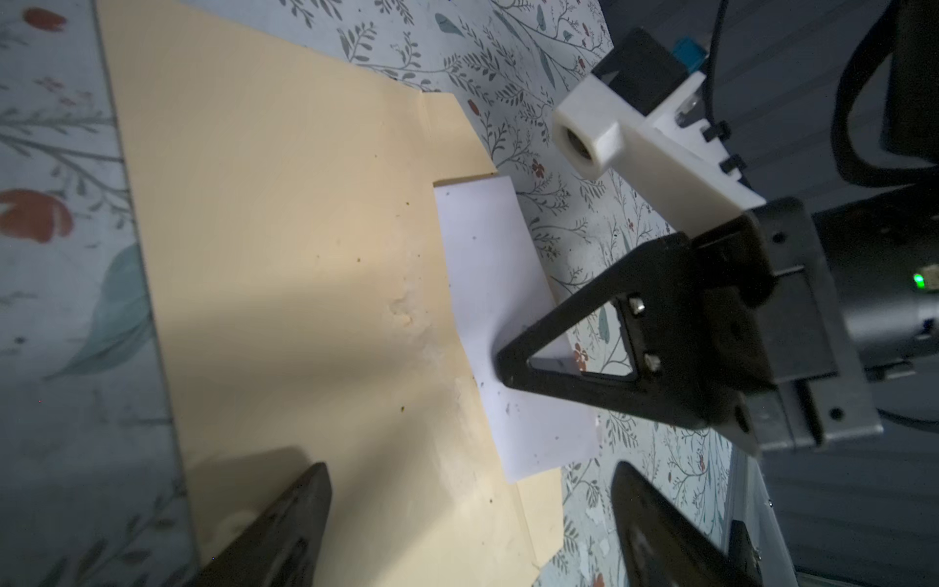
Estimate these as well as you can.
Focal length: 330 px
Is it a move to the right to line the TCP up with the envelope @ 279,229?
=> No.
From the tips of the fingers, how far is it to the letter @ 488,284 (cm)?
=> The letter @ 488,284 is 8.6 cm away.
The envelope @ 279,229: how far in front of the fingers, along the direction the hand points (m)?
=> That'd be 0.042 m.
